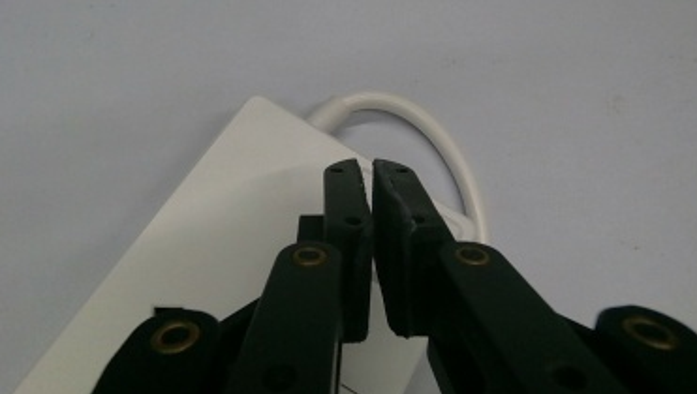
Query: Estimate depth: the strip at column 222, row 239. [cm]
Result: 11.6
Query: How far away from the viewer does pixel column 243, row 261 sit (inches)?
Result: 4.5
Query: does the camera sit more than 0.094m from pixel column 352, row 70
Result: yes
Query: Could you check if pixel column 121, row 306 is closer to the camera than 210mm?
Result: yes
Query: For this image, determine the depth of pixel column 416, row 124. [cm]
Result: 16.1
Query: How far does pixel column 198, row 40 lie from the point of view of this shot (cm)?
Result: 16.3
